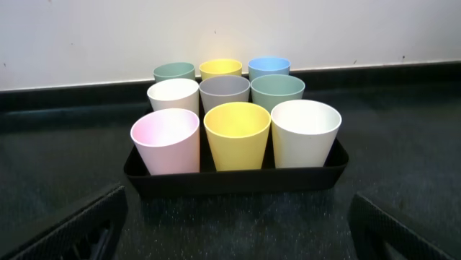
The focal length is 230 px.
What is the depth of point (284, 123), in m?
0.32
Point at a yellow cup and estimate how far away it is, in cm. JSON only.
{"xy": [238, 120], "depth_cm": 32.5}
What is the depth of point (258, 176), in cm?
28.2
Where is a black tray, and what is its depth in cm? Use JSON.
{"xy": [269, 179], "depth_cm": 28.5}
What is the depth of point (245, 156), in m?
0.27
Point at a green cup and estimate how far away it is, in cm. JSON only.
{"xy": [289, 87], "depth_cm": 40.1}
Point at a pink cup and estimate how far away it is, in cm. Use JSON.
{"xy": [173, 147], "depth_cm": 24.9}
